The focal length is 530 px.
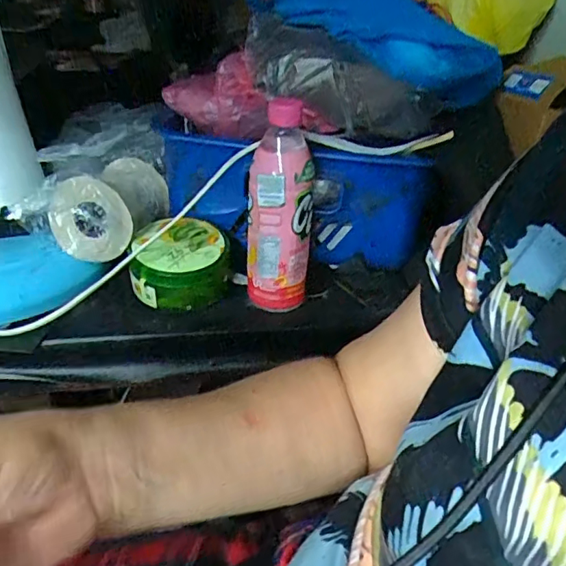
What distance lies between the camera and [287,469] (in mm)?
313

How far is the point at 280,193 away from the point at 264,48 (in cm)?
17.9

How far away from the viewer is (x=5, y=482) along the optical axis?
0.640 feet

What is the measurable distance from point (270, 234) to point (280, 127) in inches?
3.89

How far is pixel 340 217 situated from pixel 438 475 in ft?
1.261

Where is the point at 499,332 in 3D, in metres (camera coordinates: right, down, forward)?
(0.094, 0.022, 0.232)

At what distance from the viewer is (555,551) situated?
0.593 ft

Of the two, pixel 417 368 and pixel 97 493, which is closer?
pixel 97 493

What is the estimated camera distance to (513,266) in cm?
22.2

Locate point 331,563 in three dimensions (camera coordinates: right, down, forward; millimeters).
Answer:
(25, 147, 280)

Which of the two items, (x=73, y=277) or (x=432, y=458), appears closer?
(x=432, y=458)

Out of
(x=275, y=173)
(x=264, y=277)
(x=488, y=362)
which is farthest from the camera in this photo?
(x=264, y=277)

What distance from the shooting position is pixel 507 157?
559 millimetres

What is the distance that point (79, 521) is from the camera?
219mm

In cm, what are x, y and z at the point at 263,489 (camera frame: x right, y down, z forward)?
(-1.1, 11.7, 30.3)

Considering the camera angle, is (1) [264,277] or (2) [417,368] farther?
(1) [264,277]

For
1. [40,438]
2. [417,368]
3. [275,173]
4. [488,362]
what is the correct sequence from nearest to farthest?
1. [40,438]
2. [488,362]
3. [417,368]
4. [275,173]

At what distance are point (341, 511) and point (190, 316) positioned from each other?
283mm

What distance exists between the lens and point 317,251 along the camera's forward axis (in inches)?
23.82

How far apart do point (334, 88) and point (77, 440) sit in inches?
16.07

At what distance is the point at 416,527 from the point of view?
21.9cm

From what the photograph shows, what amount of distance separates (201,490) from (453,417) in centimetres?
13.0

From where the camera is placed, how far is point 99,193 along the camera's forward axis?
522 millimetres
